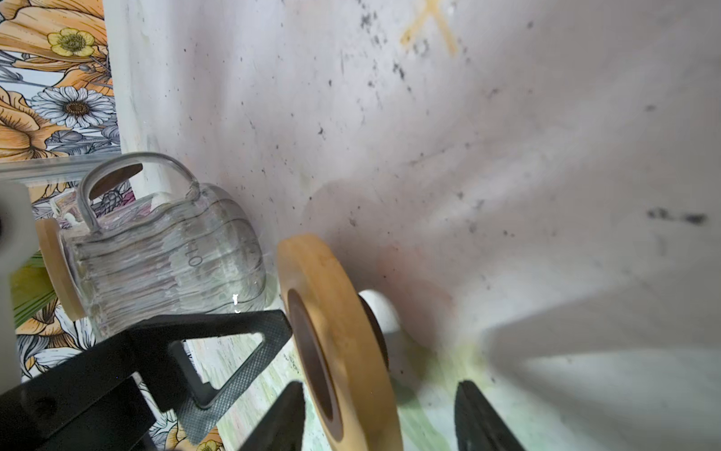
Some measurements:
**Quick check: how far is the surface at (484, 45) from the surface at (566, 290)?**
62mm

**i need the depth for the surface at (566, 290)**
74mm

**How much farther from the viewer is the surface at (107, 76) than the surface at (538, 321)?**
539mm

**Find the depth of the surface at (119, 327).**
181mm

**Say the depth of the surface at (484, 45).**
75mm

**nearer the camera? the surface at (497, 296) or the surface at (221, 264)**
the surface at (497, 296)

